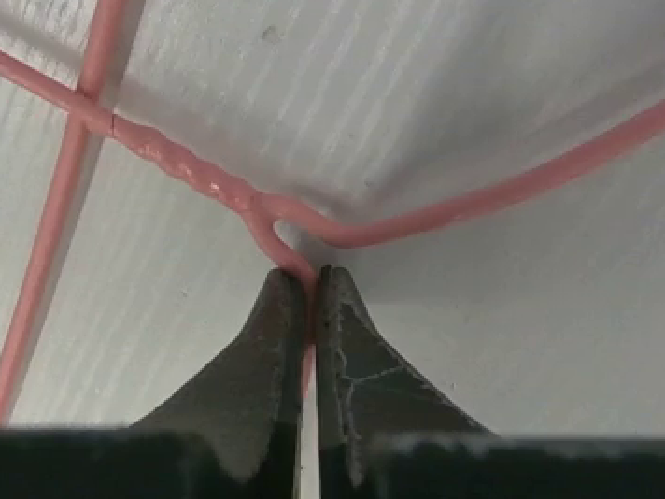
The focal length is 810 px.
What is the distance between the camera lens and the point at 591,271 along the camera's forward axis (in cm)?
14.6

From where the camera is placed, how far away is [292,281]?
13.4cm

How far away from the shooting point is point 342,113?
13.6 cm

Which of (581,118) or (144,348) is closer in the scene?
(581,118)

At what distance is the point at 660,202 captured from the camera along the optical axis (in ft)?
0.458

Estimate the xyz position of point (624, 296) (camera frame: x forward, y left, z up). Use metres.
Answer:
(0.148, -0.053, -0.008)

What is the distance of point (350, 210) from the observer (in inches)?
5.68

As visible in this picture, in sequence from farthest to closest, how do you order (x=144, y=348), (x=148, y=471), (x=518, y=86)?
(x=144, y=348) > (x=518, y=86) > (x=148, y=471)

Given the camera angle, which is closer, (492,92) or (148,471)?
(148,471)

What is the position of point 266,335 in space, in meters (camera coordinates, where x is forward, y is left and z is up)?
(0.108, 0.009, -0.011)

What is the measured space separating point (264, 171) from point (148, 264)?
0.030 metres

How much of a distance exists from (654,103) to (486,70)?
1.11 inches

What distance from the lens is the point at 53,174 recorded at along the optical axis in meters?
0.145

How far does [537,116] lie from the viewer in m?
0.134

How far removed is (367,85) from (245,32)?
0.072 ft

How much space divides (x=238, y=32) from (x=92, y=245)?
5.0 centimetres

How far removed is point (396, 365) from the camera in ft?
0.321

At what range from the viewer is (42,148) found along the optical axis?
0.469 feet

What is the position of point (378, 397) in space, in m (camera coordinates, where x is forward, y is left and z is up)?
(0.088, -0.005, -0.016)

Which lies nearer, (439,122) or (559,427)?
(439,122)

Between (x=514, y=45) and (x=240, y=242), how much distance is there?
0.195ft

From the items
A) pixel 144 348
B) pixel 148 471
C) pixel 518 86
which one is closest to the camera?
pixel 148 471
